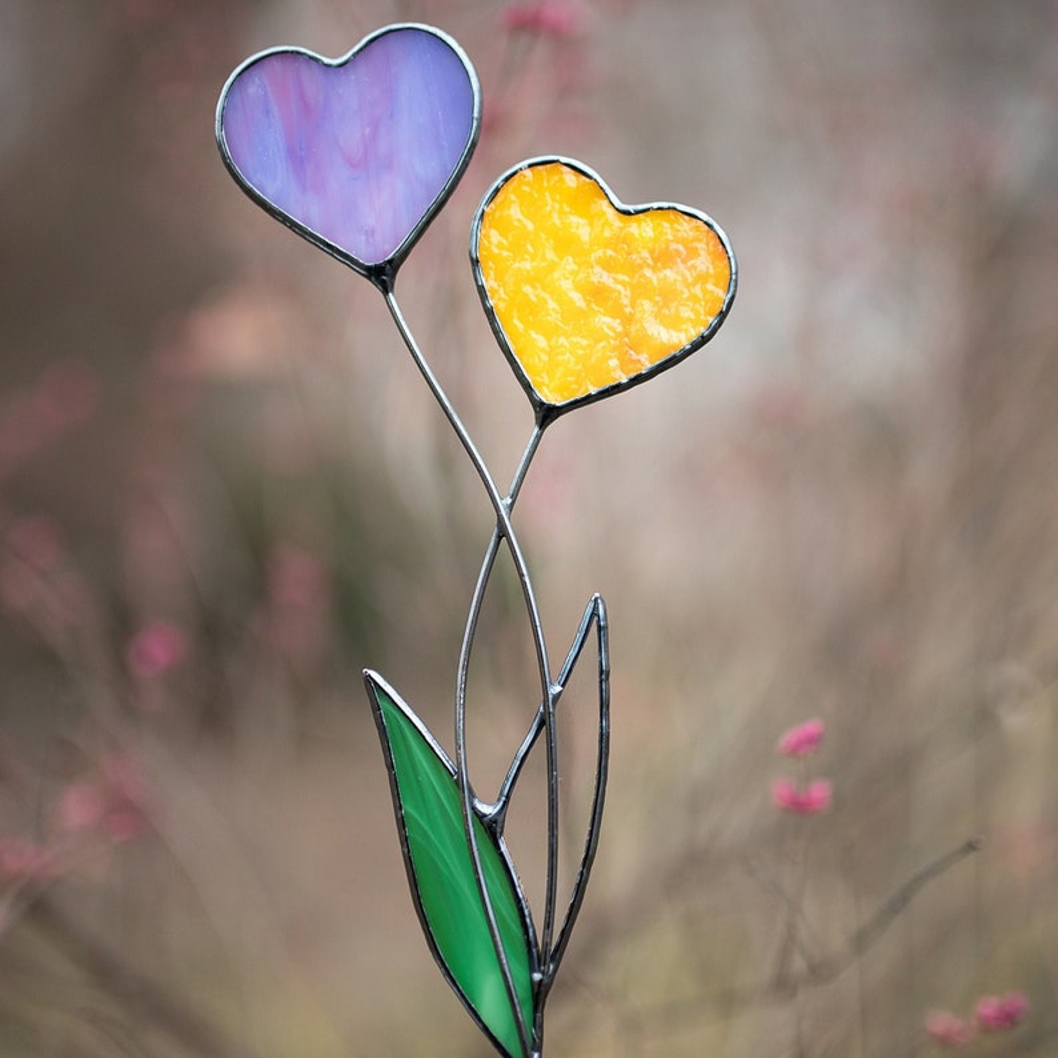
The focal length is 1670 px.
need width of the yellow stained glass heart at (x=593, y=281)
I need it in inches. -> About 2.4 in
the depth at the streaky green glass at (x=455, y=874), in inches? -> About 15.3 in
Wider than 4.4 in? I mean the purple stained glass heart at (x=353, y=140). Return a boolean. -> False
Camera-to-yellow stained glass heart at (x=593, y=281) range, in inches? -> About 15.1 in
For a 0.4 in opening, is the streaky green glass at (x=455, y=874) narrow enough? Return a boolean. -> False
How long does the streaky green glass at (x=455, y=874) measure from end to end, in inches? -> About 3.8 in
